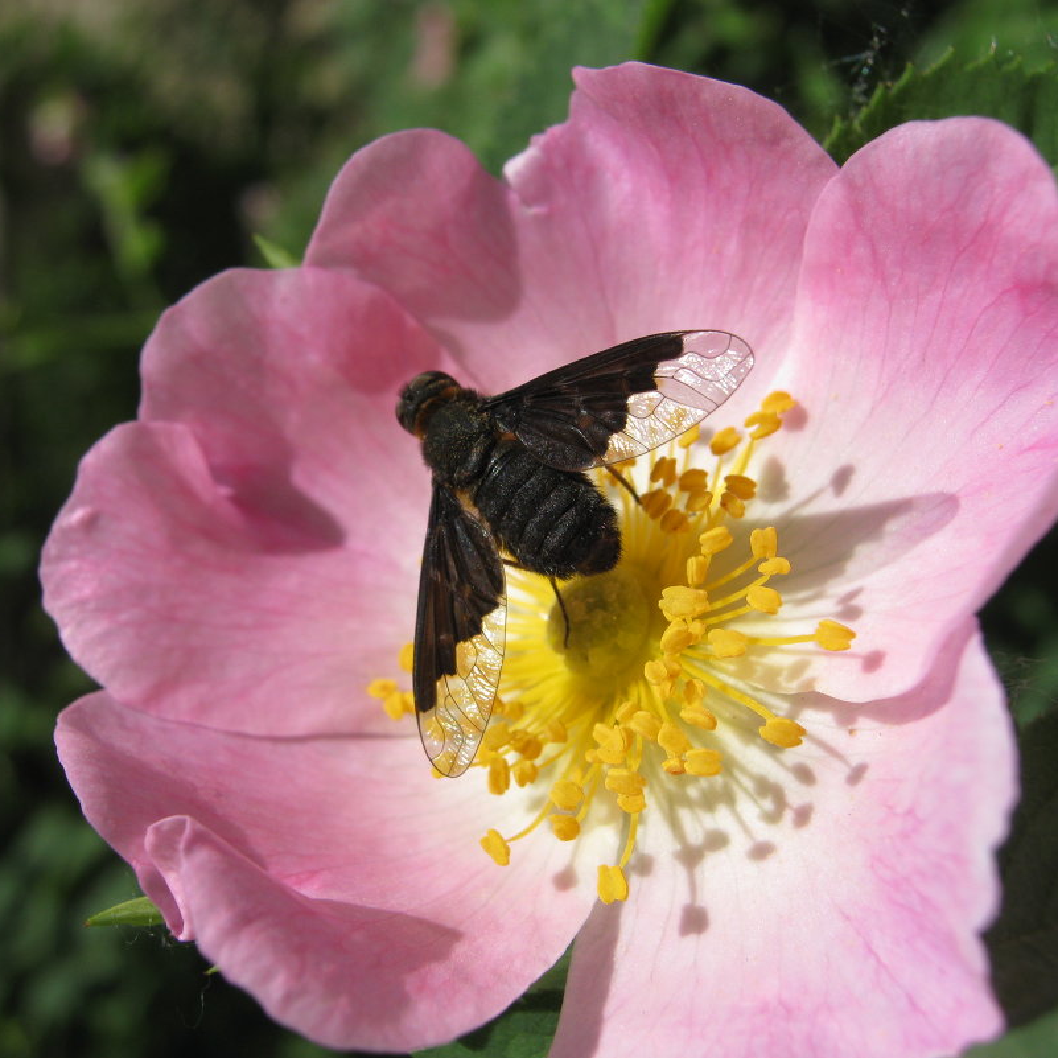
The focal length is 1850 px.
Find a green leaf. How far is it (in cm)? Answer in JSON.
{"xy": [1024, 105], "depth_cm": 7.1}
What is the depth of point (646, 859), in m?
0.07
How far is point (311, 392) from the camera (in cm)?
8.0
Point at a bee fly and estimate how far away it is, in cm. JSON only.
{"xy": [532, 499], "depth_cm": 7.3}
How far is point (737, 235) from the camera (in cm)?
7.1
